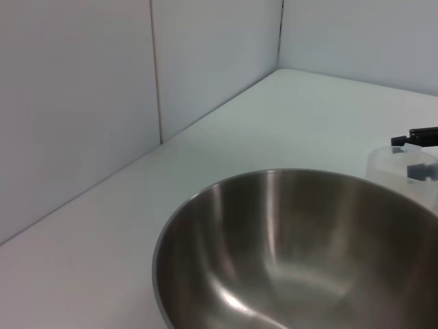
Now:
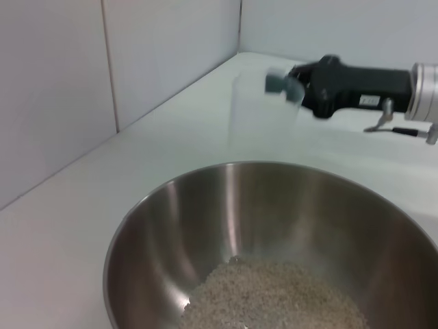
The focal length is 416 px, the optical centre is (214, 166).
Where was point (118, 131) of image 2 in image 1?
[162, 142]
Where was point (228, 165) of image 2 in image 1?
[269, 172]
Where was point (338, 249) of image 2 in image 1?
[376, 256]
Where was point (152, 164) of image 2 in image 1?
[194, 172]
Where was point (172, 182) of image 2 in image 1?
[217, 185]
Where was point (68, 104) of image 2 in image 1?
[119, 114]
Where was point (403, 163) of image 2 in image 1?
out of view
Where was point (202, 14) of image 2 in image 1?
[244, 33]
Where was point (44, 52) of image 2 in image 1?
[102, 66]
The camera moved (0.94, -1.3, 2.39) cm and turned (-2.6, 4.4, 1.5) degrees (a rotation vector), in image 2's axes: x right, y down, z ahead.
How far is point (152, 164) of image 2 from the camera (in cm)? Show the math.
Same point in image 1: (194, 172)
Lens distortion: small
Corrected for the turn = (194, 172) rotated by (2.6, -4.4, -1.5) degrees = (162, 154)
Parallax in x = 162 − 152 = 10 px
Pixels from centre = 162 − 214 = -52 px
Depth = (focal length × move right − pixels from centre × move ahead) / parallax = (416 × 0.94 − (-52) × 2.39) / 10 = (391.04 − (-124.28)) / 10 = 515.32 / 10 = 51.5 cm
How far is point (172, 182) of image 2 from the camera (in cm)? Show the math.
Same point in image 1: (217, 185)
Lens distortion: small
Corrected for the turn = (217, 185) rotated by (2.6, -4.4, -1.5) degrees = (185, 166)
Parallax in y = 166 − 182 = -16 px
Pixels from centre = 166 − 166 = 0 px
Depth = (focal length × move down − pixels from centre × move ahead) / parallax = (416 × (-1.3) − 0 × 2.39) / (-16) = (-540.8 − 0) / (-16) = -540.8 / (-16) = 33.8 cm
